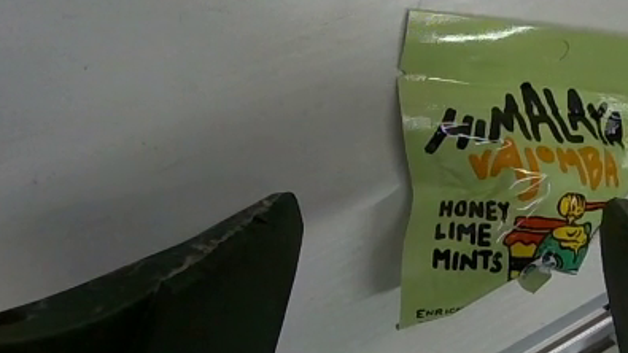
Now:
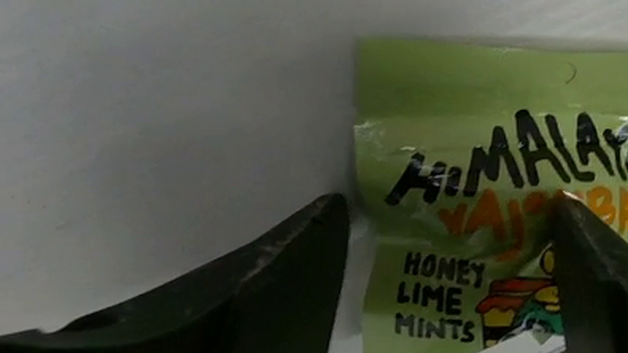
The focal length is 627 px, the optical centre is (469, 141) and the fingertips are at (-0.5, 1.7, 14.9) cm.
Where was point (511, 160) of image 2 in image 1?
[521, 119]
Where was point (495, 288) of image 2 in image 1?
[518, 224]
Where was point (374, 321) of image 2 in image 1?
[413, 260]
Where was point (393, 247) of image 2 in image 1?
[428, 195]
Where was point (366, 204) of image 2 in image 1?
[406, 154]
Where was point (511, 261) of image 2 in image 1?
[530, 201]
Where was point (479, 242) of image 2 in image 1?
[503, 183]
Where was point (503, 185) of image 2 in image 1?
[518, 135]
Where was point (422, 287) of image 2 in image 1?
[456, 225]
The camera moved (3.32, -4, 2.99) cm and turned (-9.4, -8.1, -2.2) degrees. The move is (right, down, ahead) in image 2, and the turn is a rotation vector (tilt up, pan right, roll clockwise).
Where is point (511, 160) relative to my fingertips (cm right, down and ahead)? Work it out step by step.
In image 1: (521, 119)
Lens distortion: small
Without the rotation = (521, 119) rotated by (9.4, 8.1, 2.2) degrees = (617, 17)
Shift in y = 17 - 160 = -143 px
Pixels from centre = 17 - 141 = -124 px
Depth = (focal length * move down - pixels from centre * move ahead) / shift = (627 * (-4) - (-124) * 2.99) / (-143) = (-2508 - (-370.76)) / (-143) = -2137.24 / (-143) = 14.9 cm
Right of the camera = (x - centre x) * depth / focal length = (511 - 469) * 14.9 / 627 = 1.0 cm
Down from the camera = (y - centre y) * depth / focal length = (160 - 141) * 14.9 / 627 = 0.5 cm
From the fingertips = (right, down, depth) - fingertips = (1.0, 0.5, 14.9) - (-0.5, 1.7, 14.9) = (1.5, -1.2, 0.0) cm
Between the fingers? maybe
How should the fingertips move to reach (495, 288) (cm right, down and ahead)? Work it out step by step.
In image 1: (518, 224)
Lens distortion: small
Without the rotation = (518, 224) rotated by (9.4, 8.1, 2.2) degrees = (607, 125)
Shift in y = 125 - 288 = -163 px
Pixels from centre = 125 - 141 = -16 px
Depth = (focal length * move down - pixels from centre * move ahead) / shift = (627 * (-4) - (-16) * 2.99) / (-163) = (-2508 - (-47.84)) / (-163) = -2460.16 / (-163) = 15.1 cm
Right of the camera = (x - centre x) * depth / focal length = (495 - 469) * 15.1 / 627 = 0.6 cm
Down from the camera = (y - centre y) * depth / focal length = (288 - 141) * 15.1 / 627 = 3.5 cm
From the fingertips = (right, down, depth) - fingertips = (0.6, 3.5, 15.1) - (-0.5, 1.7, 14.9) = (1.1, 1.8, 0.2) cm
Between the fingers? maybe
